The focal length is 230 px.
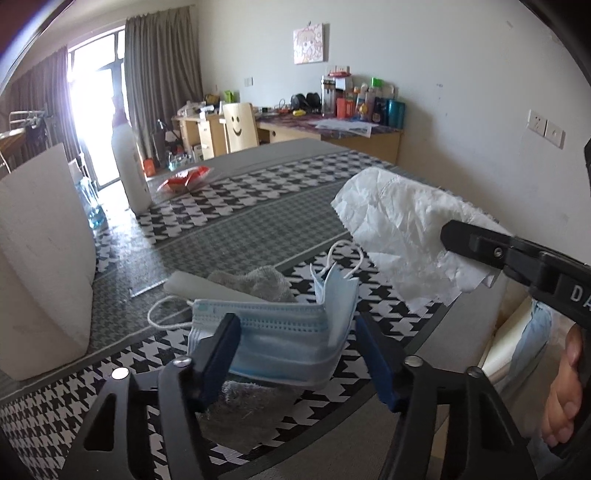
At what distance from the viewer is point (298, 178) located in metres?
0.355

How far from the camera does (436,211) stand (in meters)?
0.114

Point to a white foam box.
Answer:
(40, 258)

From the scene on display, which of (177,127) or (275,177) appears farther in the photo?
(177,127)

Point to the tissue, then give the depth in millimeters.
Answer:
[402, 236], 133 millimeters

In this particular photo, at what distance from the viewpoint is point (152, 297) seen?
0.175m

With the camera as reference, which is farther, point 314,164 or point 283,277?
point 314,164

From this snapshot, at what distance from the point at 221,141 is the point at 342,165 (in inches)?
60.08

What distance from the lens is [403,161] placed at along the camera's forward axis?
1.012 metres

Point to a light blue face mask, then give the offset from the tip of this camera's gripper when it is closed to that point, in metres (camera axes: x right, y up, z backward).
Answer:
(280, 332), offset (-0.008, -0.001, 0.026)

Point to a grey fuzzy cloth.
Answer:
(266,282)

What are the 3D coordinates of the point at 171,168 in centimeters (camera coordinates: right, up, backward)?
(-136.5, 96.2, -207.8)

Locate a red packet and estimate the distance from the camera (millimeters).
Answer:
[184, 179], 325 millimeters

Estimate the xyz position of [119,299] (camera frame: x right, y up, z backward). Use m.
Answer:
(-0.173, -0.041, -0.169)

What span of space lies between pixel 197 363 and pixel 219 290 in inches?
3.78

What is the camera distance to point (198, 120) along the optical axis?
158.5 cm

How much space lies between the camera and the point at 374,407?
111mm

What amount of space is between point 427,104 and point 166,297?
3.892 ft

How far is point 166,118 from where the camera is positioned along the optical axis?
2.553 meters

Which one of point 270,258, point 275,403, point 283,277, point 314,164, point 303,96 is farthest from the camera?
point 303,96

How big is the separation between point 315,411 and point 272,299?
0.085m

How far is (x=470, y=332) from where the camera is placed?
0.141 metres

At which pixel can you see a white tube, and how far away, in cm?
(207, 286), 16.7 cm
